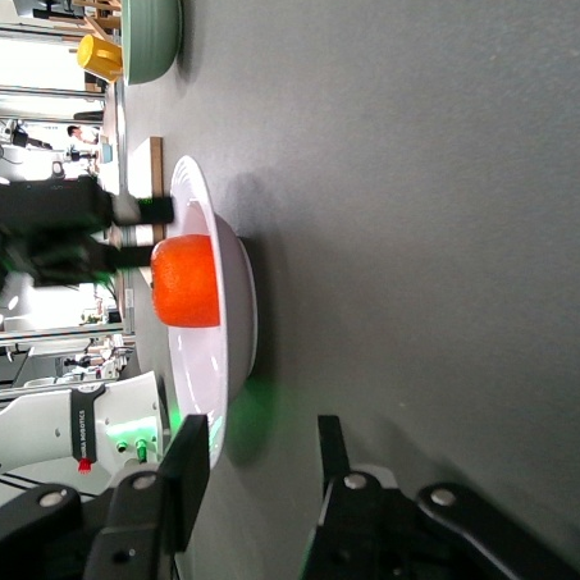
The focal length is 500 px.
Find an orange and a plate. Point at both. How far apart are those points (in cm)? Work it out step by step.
Orange: pixel (186, 281), depth: about 31.2 cm
Plate: pixel (233, 298), depth: about 26.4 cm
Offset across the image: about 3.6 cm
Depth offset = 31.2 - 26.4 = 4.8 cm
Straight-line distance = sqrt(offset across the image^2 + depth offset^2) = sqrt(3.6^2 + 4.8^2) = 6.0 cm
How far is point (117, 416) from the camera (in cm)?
79.6
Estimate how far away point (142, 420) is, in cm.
80.3
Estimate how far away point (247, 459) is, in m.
0.342
